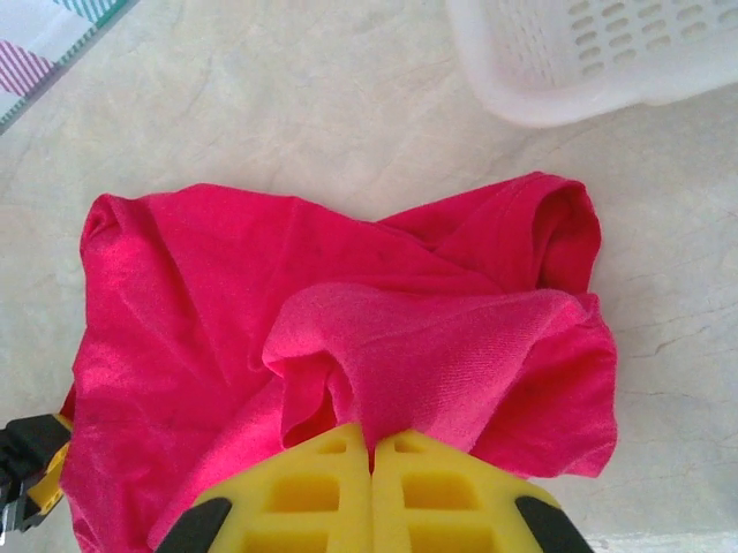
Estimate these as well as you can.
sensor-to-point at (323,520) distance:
6 centimeters.
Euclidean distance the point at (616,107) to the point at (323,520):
17 centimeters.
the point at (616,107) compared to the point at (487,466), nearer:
The point at (487,466).
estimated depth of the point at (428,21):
31 centimeters.
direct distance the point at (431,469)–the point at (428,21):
32 centimeters.
